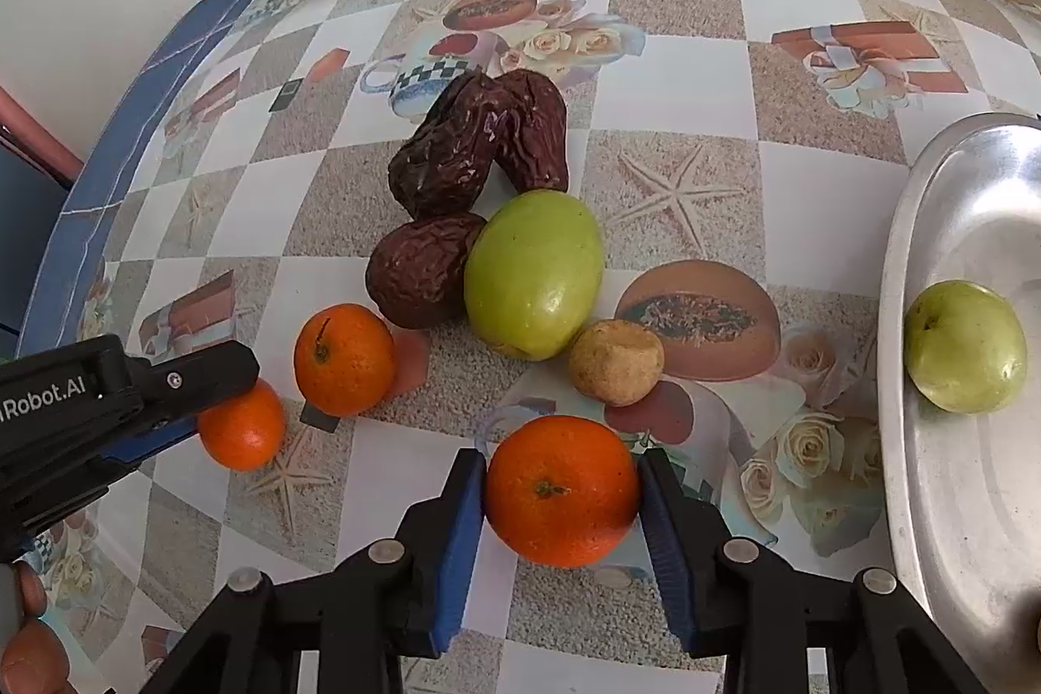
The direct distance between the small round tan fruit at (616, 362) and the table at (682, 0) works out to 7.2 inches.
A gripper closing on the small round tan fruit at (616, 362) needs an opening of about 1.0 inches.
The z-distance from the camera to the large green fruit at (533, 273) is 4.7 inches.
